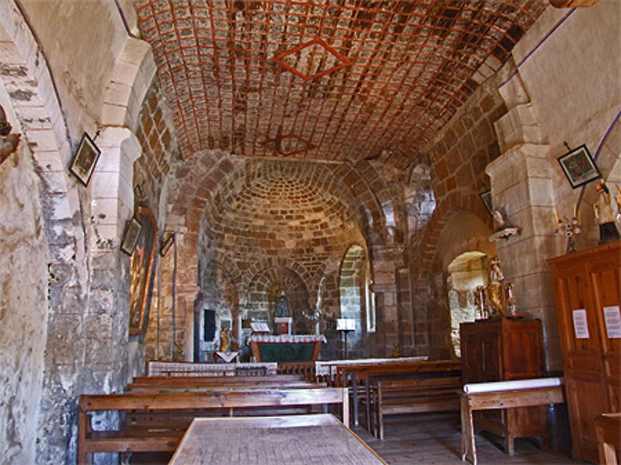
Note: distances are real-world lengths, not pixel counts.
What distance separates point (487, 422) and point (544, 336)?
1.05 metres

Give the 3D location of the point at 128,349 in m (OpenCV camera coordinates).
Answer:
(-2.02, 1.30, 5.38)

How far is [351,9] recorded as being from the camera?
16.4 feet

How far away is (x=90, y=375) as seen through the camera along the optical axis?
4.34 m

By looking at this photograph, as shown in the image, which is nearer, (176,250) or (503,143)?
(503,143)

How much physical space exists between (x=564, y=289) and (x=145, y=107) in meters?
4.97

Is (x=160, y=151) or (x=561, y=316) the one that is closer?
(x=561, y=316)

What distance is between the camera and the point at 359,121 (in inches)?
304

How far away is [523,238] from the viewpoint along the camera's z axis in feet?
17.4

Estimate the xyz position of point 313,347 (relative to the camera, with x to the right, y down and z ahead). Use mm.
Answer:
(74, 2505, 10523)

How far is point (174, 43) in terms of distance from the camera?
216 inches

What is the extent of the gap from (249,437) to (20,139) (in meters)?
2.73

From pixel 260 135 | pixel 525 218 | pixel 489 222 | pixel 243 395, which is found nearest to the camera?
pixel 243 395

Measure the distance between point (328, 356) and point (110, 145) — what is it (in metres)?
9.24

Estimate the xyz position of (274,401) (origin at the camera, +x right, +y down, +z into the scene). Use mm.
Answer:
(-281, 1328, 3816)

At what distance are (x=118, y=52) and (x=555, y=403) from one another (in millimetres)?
5451

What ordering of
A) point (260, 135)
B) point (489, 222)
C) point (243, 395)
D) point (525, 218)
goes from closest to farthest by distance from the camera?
point (243, 395) → point (525, 218) → point (489, 222) → point (260, 135)

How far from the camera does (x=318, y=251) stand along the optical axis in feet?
42.3

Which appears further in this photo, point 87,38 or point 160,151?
point 160,151

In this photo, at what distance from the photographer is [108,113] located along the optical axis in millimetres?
4723

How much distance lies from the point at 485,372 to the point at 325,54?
13.3 ft

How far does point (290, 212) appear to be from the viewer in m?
12.9

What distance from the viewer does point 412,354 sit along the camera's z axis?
29.5ft
